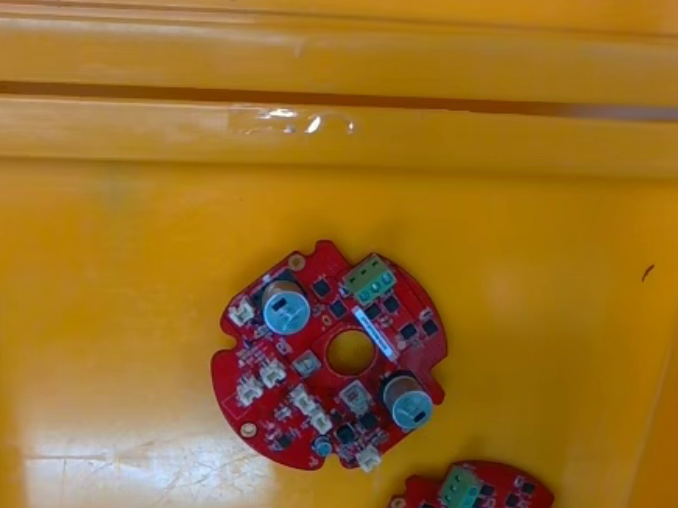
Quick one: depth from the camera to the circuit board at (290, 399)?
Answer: around 236 millimetres
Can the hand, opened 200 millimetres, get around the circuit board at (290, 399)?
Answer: yes
